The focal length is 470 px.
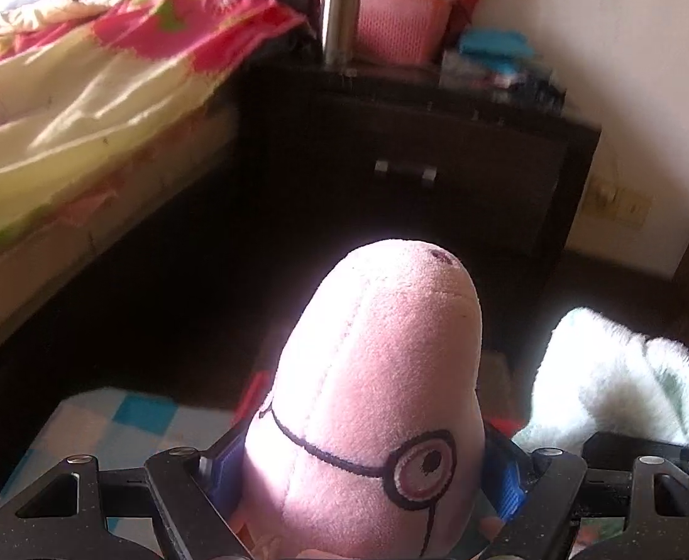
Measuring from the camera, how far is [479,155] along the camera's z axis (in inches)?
25.28

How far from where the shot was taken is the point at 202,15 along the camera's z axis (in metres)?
0.676

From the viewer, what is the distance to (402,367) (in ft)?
0.300

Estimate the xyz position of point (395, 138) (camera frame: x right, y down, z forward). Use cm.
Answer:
(7.2, -20.7, 66.5)

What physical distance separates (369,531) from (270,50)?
757 millimetres

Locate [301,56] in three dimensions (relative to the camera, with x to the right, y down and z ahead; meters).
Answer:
(-0.075, -0.373, 0.722)

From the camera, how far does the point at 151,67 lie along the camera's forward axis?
57.1 cm

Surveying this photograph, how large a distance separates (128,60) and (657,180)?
110.7 centimetres

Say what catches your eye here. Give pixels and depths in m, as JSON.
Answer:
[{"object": "pink pig plush", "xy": [377, 399], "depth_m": 0.091}, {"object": "dark nightstand", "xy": [421, 167], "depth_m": 0.674}]

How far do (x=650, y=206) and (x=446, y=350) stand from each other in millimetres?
1144

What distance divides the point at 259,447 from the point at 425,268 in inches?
2.14

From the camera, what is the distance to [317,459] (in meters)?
0.093

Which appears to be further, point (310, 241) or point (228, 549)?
point (310, 241)

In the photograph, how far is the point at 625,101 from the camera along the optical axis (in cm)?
86.5

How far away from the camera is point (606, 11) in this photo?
0.781 m

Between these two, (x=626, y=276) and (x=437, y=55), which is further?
(x=626, y=276)

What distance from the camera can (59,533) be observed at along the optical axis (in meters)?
0.059

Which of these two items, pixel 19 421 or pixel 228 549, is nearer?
pixel 228 549
